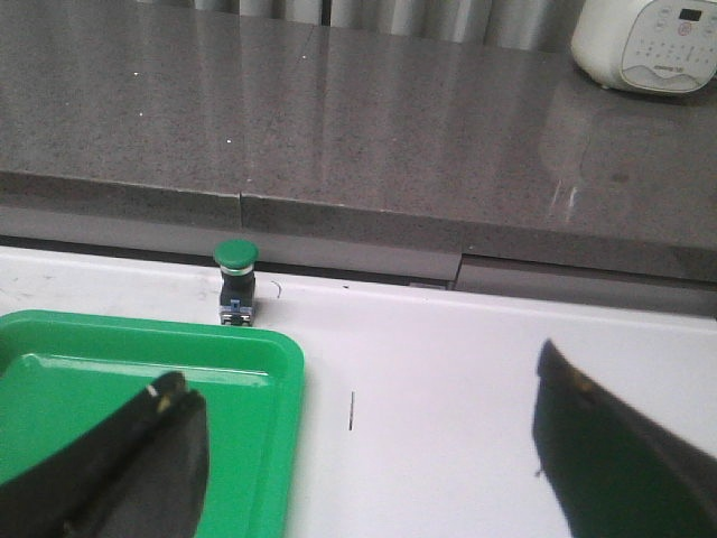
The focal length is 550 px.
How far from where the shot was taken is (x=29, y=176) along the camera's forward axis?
0.522 metres

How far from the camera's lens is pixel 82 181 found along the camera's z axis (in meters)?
0.522

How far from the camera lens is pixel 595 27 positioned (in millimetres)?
856

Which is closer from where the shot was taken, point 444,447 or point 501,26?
point 444,447

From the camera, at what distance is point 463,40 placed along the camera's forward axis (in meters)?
1.073

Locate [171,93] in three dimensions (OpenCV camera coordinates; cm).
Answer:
(-23.4, -20.7, 70.8)

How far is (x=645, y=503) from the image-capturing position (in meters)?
0.074

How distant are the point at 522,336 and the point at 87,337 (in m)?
0.392

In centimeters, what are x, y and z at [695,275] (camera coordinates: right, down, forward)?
(33.8, 1.9, 55.3)

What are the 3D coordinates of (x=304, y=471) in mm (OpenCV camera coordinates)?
(-37, 156, 403)

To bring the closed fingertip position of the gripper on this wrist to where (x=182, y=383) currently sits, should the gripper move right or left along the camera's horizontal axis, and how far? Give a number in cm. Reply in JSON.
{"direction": "left", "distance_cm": 3.6}

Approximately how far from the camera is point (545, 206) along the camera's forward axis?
1.853 ft

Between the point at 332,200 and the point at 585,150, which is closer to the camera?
the point at 332,200

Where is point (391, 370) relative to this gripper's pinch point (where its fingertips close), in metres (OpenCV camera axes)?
(0.029, 0.069, 0.372)

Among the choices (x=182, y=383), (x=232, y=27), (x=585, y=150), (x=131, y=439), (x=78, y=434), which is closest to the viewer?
(x=131, y=439)

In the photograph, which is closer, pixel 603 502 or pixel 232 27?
pixel 603 502

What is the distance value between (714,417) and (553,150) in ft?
1.118

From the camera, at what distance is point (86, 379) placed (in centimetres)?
44.7

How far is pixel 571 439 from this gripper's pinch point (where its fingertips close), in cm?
4.0

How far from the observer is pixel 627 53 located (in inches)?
31.89

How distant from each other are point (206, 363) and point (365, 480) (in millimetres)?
164

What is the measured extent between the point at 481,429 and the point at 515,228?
19.4 centimetres

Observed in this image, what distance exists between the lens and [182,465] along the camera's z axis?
104mm

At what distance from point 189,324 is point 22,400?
0.132 m

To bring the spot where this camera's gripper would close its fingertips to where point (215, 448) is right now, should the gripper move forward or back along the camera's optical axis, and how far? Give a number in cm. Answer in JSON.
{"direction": "forward", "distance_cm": 29.2}

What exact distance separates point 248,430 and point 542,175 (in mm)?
419

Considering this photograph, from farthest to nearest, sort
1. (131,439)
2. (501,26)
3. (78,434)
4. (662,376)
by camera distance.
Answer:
(501,26) > (662,376) > (78,434) > (131,439)
